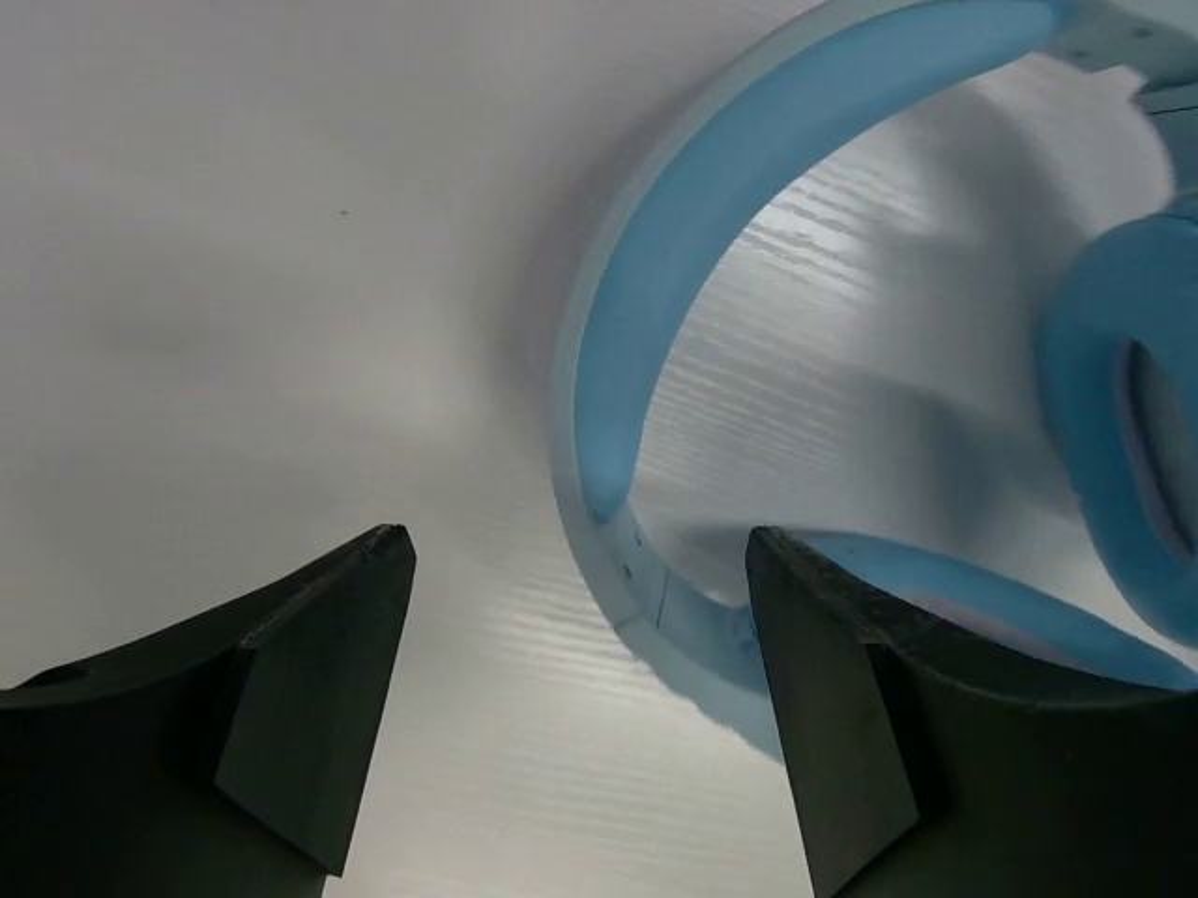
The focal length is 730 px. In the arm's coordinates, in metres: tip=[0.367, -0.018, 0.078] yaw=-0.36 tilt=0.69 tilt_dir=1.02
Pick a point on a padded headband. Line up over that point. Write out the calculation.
Padded headband: at (850, 64)
Going straight down, the gripper lands at: (563, 504)
Error right in the picture ≈ 0.059 m
Error up in the picture ≈ 0.094 m
Picture right, in the arm's axes = (cos(yaw), sin(yaw)) = (cos(-0.36), sin(-0.36)) = (0.936, -0.352)
Picture up, in the arm's axes = (-sin(yaw), cos(yaw)) = (0.352, 0.936)
Move = error right × picture right + error up × picture up = 0.059 × (0.936, -0.352) + 0.094 × (0.352, 0.936) = (0.088, 0.067) m
New position = tip + move = (0.367, -0.018) + (0.088, 0.067) = (0.455, 0.049) m
Length of the move = √(0.088² + 0.067²) = 0.111 m
Lined up before the move (within 0.02 m)? 0.111 ≥ 0.02, so no
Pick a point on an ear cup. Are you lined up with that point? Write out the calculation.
Ear cup: at (1120, 313)
Going straight down, the gripper lands at: (563, 504)
Error right in the picture ≈ 0.135 m
Error up in the picture ≈ 0.043 m
Picture right, in the arm's axes = (cos(yaw), sin(yaw)) = (cos(-0.36), sin(-0.36)) = (0.936, -0.352)
Picture up, in the arm's axes = (-sin(yaw), cos(yaw)) = (0.352, 0.936)
Move = error right × picture right + error up × picture up = 0.135 × (0.936, -0.352) + 0.043 × (0.352, 0.936) = (0.141, -0.007) m
New position = tip + move = (0.367, -0.018) + (0.141, -0.007) = (0.508, -0.025) m
Length of the move = √(0.141² + (-0.007)²) = 0.141 m
Lined up (within 0.02 m)? 0.141 ≥ 0.02, so no
